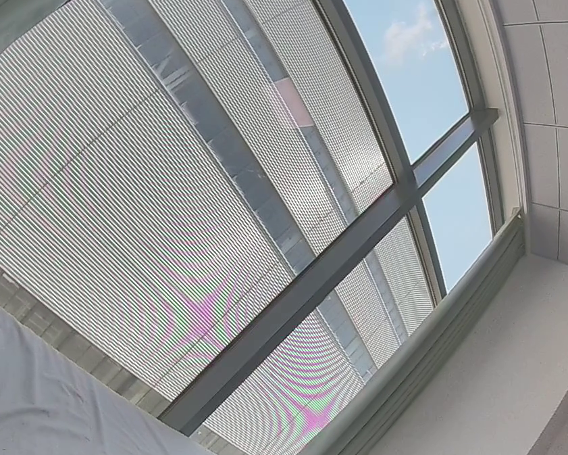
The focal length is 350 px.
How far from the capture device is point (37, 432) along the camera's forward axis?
493 millimetres

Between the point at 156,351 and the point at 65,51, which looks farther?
the point at 156,351

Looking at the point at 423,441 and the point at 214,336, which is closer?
the point at 214,336

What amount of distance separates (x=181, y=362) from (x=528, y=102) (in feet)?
8.051

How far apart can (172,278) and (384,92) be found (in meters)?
1.289

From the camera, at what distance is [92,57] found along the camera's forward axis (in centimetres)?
102.9

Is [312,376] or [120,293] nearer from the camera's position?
[120,293]

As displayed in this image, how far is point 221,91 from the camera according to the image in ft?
4.277

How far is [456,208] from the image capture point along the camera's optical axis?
222.3 centimetres

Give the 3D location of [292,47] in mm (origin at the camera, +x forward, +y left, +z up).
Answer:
(1451, -36, 750)

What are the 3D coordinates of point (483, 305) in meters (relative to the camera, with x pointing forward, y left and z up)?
(2.314, -1.452, -0.493)

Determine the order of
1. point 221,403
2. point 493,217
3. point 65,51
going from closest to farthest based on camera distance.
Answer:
point 65,51
point 221,403
point 493,217

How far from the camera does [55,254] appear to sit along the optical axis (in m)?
1.019

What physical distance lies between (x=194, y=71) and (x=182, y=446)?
53.00 inches

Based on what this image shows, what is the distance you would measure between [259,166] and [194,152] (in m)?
0.278

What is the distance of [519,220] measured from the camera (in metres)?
2.468

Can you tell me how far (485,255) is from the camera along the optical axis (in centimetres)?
226.3

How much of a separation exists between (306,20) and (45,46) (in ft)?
3.290

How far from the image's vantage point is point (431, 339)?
1.966 metres

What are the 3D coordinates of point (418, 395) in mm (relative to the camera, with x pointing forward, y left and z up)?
(2018, -900, -1047)

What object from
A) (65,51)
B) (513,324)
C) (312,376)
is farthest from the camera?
(513,324)

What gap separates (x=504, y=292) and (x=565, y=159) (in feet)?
3.475

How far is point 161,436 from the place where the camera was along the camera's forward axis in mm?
993
